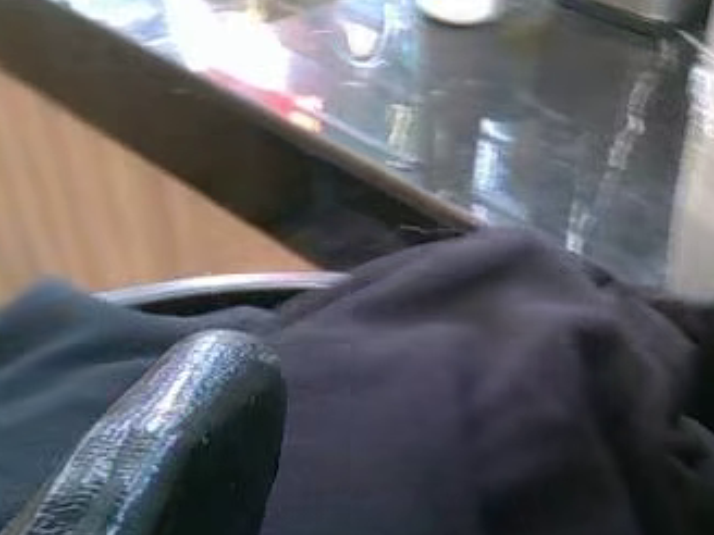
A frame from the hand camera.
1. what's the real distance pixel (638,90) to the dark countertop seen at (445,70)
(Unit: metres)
Looks like 0.139 metres.
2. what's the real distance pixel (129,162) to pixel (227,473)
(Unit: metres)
Looks like 0.666 metres.
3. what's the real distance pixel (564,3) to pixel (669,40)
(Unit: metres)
Looks like 0.103 metres.
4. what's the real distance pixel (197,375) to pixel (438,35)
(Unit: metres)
Looks like 0.634 metres.
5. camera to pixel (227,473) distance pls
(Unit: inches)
It's about 3.3 inches away.
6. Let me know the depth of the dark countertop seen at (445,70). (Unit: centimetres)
About 64.1 centimetres.
